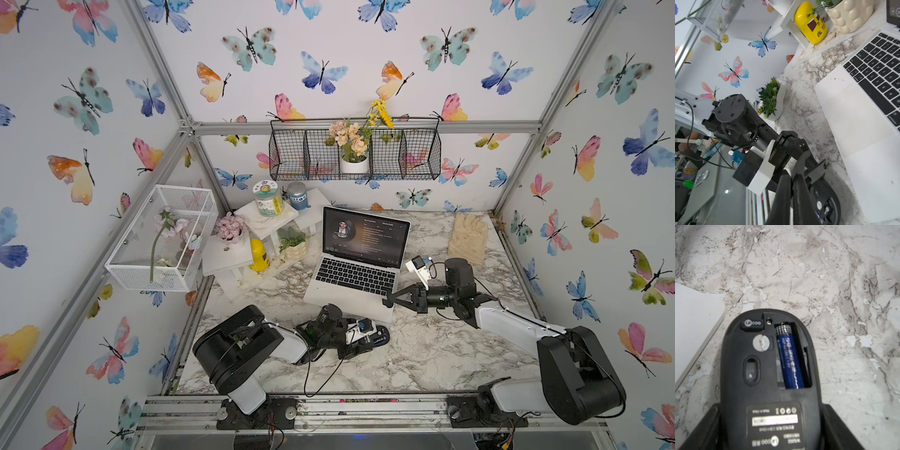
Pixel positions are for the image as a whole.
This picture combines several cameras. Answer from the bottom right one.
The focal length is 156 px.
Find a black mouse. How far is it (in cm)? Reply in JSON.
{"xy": [768, 364], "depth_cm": 8.6}
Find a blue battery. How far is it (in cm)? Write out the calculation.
Location: (789, 359)
Edge pixels: (781, 323), (795, 388)
Apparent span = √((795 − 781)² + (388 − 323)²) = 66 px
Actual span ≈ 3.6 cm
Depth = focal length × actual span ÷ apparent span = 156 × 3.6 ÷ 66 = 8.5 cm
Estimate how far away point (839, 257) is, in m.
0.18
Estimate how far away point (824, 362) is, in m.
0.12
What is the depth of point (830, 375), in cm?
11.7
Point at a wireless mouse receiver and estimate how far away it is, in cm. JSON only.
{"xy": [752, 324], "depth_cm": 9.6}
